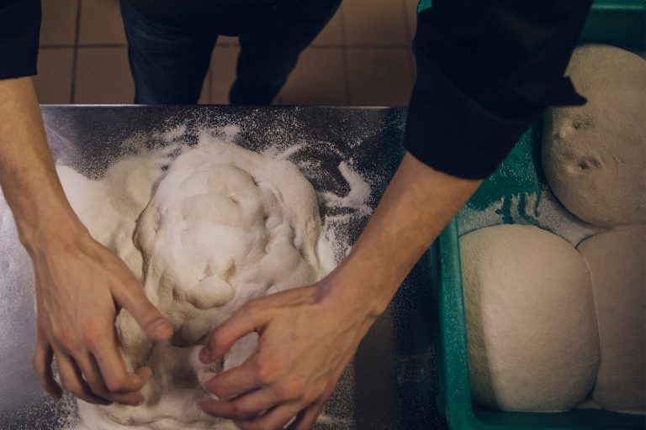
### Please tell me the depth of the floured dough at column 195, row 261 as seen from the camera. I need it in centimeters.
76.7 cm

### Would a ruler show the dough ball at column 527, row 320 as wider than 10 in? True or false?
false

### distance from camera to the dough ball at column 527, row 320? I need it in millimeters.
771 mm

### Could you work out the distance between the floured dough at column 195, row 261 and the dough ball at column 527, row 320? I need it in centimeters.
35.9 cm

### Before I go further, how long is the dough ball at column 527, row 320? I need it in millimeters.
205 mm

